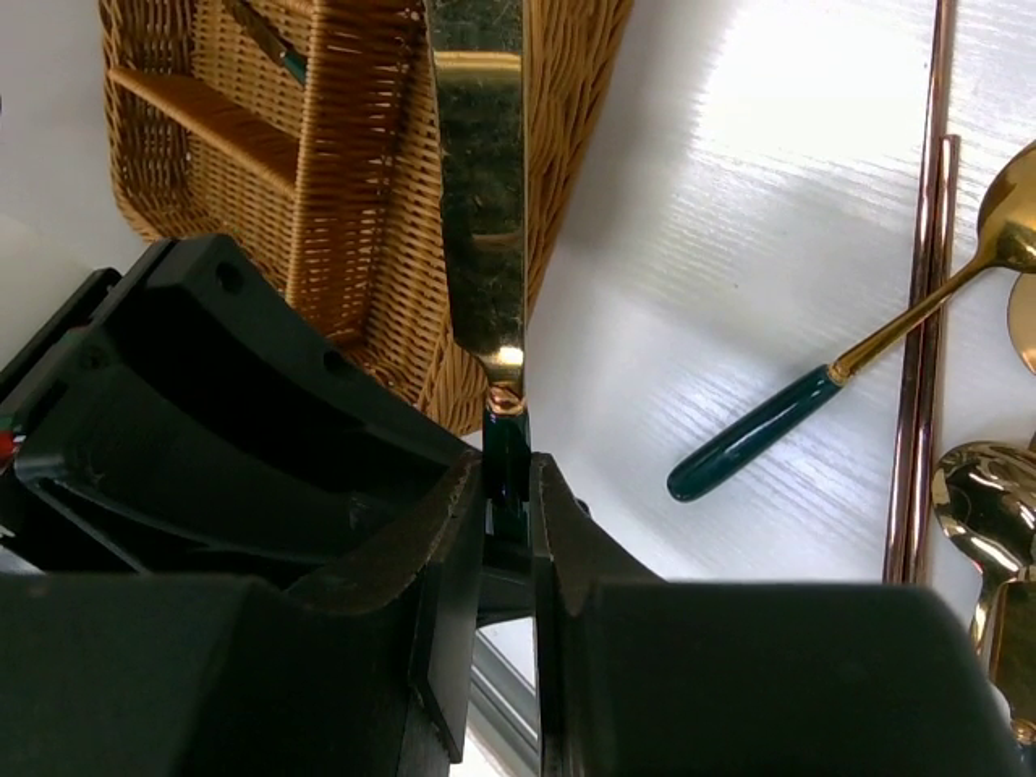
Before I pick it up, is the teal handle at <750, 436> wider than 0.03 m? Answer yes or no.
No
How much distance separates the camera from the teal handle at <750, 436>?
23.1 cm or so.
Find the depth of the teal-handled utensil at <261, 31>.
Close to 39.2 cm.
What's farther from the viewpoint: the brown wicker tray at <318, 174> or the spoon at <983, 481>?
The brown wicker tray is the more distant one.
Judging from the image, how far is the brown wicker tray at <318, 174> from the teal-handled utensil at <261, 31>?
Roughly 15.6 cm in a straight line.
